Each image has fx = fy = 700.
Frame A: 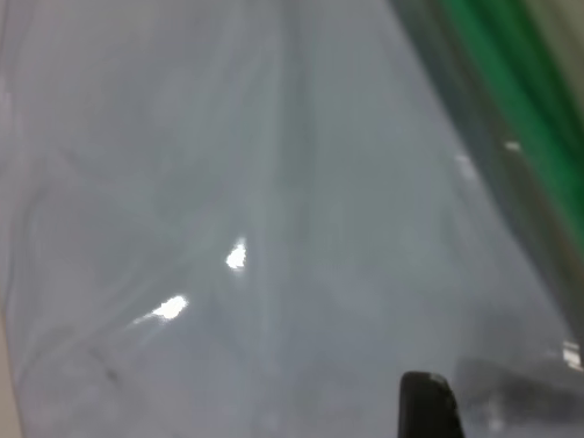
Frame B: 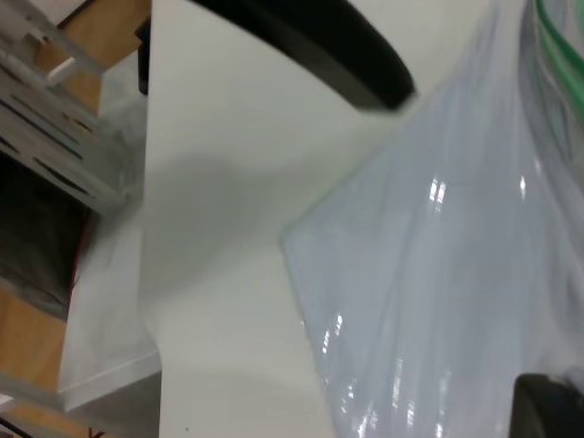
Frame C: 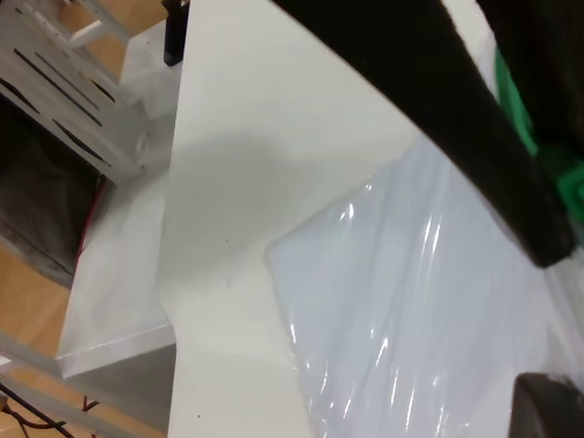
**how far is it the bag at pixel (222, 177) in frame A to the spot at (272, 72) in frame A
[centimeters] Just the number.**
3.4

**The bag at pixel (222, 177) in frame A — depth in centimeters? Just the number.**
20.7

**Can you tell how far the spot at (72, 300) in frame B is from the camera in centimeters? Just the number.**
112.1

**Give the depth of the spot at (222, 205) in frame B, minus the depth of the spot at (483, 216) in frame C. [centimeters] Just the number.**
16.3

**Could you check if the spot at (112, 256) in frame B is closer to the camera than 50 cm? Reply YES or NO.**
NO

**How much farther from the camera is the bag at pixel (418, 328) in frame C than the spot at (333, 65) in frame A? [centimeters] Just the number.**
11.7

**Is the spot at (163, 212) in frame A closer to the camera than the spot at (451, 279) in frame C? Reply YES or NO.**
YES

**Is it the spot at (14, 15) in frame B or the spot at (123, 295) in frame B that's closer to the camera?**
spot at (123, 295) in frame B

